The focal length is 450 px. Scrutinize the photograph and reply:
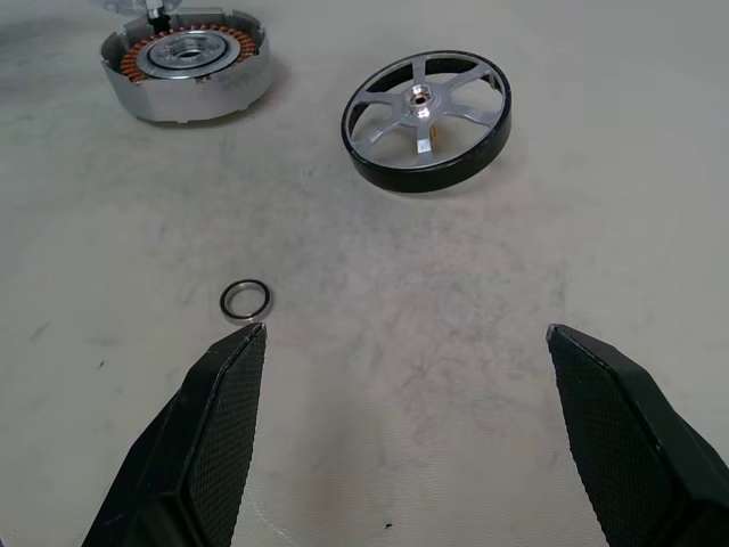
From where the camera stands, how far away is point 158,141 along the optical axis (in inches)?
9.82

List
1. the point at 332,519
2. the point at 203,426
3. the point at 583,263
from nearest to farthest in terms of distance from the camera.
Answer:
the point at 203,426
the point at 332,519
the point at 583,263

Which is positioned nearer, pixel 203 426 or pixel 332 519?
pixel 203 426

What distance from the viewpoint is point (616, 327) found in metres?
0.163

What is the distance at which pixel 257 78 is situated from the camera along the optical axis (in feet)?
0.841

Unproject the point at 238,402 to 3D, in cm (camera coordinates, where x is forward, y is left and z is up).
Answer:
(8.4, 2.2, -2.4)

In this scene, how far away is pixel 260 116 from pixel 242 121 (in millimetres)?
11

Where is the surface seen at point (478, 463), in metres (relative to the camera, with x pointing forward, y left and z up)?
(0.139, -0.037, -0.059)

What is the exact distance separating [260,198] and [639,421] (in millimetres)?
183

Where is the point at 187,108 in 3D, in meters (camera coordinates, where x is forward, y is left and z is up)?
(0.246, 0.094, 0.090)

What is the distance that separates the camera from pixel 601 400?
0.080 m

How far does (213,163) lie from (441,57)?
12.7 cm

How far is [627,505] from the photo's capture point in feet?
0.233

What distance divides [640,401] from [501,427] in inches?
3.12

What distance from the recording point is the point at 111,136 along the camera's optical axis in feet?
0.837

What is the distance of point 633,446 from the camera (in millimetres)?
70

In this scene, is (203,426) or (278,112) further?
(278,112)

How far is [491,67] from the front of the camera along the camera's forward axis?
0.208m

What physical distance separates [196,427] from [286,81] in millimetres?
256

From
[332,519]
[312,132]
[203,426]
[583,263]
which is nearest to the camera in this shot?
[203,426]

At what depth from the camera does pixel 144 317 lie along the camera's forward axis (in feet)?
0.584

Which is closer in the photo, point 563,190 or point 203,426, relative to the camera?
point 203,426

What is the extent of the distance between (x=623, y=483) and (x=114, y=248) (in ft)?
0.669
